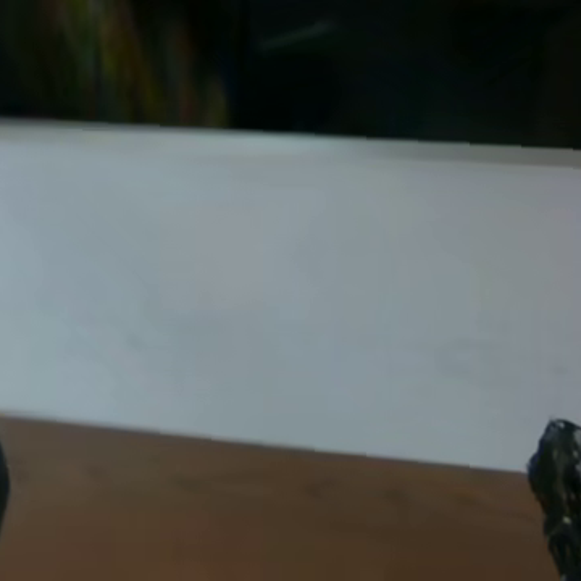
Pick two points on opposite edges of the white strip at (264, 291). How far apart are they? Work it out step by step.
True span ≈ 36.8 cm
Opposite edges: (249, 440), (281, 138)
Apparent span = sqrt((281 - 249)^2 + (440 - 138)^2) = 304 px
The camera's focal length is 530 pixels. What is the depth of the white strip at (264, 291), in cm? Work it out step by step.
Distance from the camera = focal length * true span / apparent span = 530 * 36.8 / 304 = 64.2 cm
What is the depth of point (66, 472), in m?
0.55
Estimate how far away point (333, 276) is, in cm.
61.5
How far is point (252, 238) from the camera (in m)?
0.62
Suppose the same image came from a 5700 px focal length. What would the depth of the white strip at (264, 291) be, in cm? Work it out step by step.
Distance from the camera = focal length * true span / apparent span = 5700 * 36.8 / 304 = 690.0 cm
